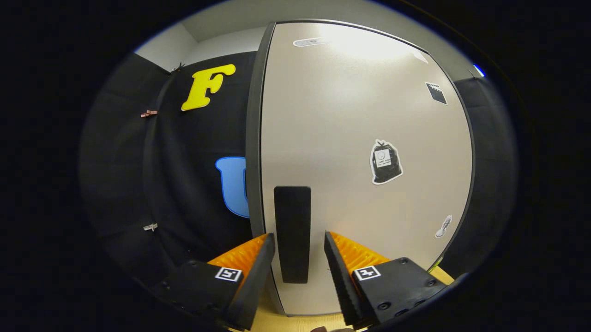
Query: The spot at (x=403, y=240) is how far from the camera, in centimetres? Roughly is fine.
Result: About 16 cm
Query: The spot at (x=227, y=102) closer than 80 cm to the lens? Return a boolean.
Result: True
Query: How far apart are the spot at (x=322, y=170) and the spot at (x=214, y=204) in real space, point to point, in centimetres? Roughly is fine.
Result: About 58 cm
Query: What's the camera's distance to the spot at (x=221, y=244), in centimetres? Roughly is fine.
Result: About 55 cm
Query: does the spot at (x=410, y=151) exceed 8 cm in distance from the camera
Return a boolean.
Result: True
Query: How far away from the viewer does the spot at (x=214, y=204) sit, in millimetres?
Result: About 558 mm
